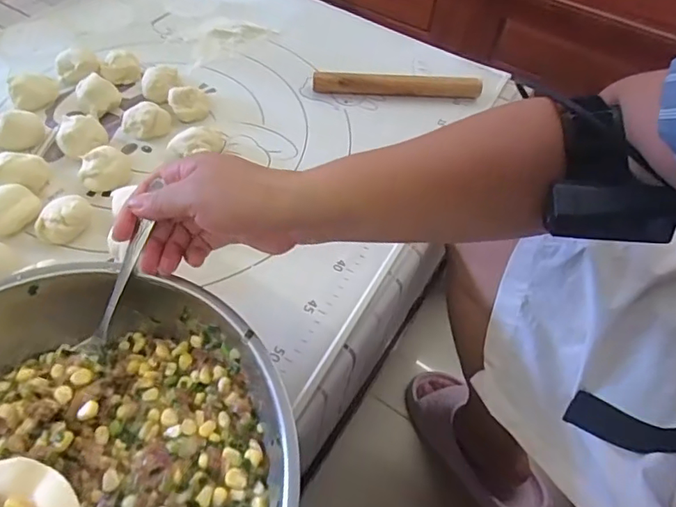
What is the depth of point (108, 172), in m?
0.480
